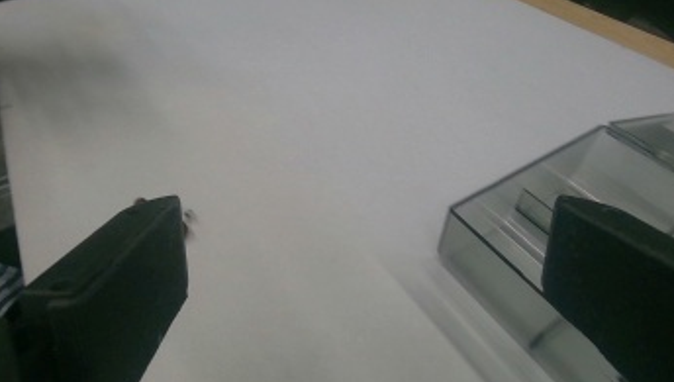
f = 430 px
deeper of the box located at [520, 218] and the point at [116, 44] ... the point at [116, 44]
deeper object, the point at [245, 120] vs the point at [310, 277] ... the point at [245, 120]
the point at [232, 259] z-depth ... 22.7 centimetres
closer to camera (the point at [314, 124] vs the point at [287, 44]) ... the point at [314, 124]
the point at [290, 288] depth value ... 21.7 centimetres
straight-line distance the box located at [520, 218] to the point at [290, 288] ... 13.6 centimetres
